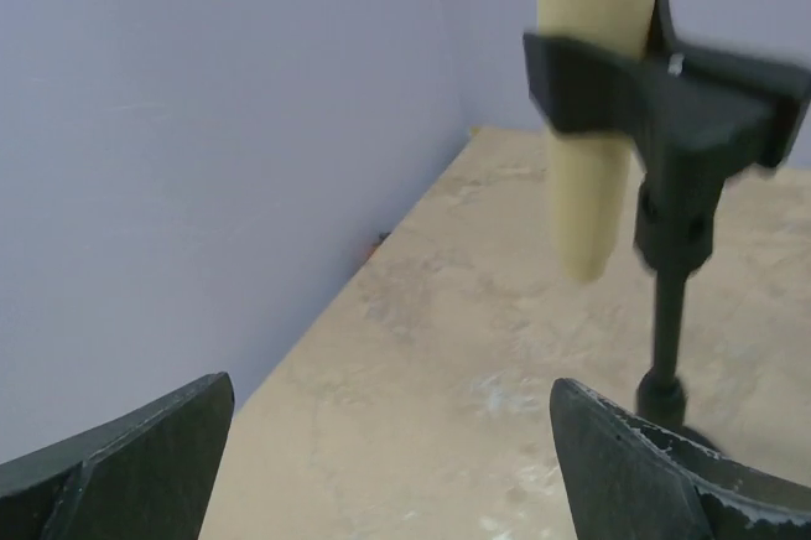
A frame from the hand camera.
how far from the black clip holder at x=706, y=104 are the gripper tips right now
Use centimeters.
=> about 11.0 cm
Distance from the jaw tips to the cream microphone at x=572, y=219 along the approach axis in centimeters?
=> about 9.2 cm
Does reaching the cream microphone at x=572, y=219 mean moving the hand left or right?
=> right
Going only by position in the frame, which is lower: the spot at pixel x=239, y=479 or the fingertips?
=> the spot at pixel x=239, y=479
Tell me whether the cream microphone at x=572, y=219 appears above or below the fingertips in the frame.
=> above
